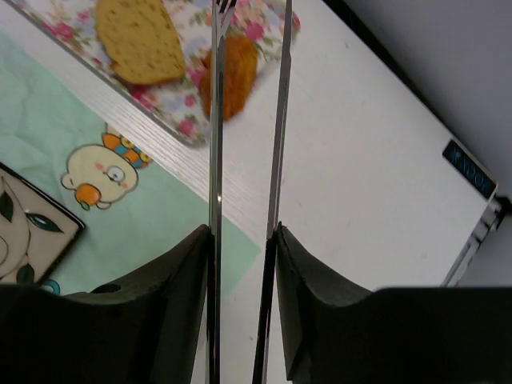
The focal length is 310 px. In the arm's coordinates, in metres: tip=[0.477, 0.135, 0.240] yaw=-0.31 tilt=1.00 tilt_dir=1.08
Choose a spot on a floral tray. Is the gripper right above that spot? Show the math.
Floral tray: at (68, 19)
Where the gripper would land: (200, 226)
Error right in the image ≈ -0.146 m
Error up in the image ≈ 0.219 m
Image right, in the arm's axes = (cos(yaw), sin(yaw)) = (cos(-0.31), sin(-0.31)) = (0.952, -0.305)
Image up, in the arm's axes = (-sin(yaw), cos(yaw)) = (0.305, 0.952)
Move = error right · image right + error up · image up = -0.146 · (0.952, -0.305) + 0.219 · (0.305, 0.952) = (-0.072, 0.253) m
Target = tip + move = (0.477, 0.135) + (-0.072, 0.253) = (0.405, 0.388) m
Distance to move = √((-0.072)² + 0.253²) = 0.263 m
Lined up (within 0.02 m)? 0.263 ≥ 0.02, so no
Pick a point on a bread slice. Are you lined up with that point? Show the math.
Bread slice: at (136, 30)
Where the gripper would land: (200, 226)
Error right in the image ≈ -0.074 m
Error up in the image ≈ 0.205 m
Image right, in the arm's axes = (cos(yaw), sin(yaw)) = (cos(-0.31), sin(-0.31)) = (0.952, -0.305)
Image up, in the arm's axes = (-sin(yaw), cos(yaw)) = (0.305, 0.952)
Move = error right · image right + error up · image up = -0.074 · (0.952, -0.305) + 0.205 · (0.305, 0.952) = (-0.008, 0.218) m
Target = tip + move = (0.477, 0.135) + (-0.008, 0.218) = (0.469, 0.353) m
Distance to move = √((-0.008)² + 0.218²) = 0.218 m
Lined up (within 0.02 m)? 0.218 ≥ 0.02, so no
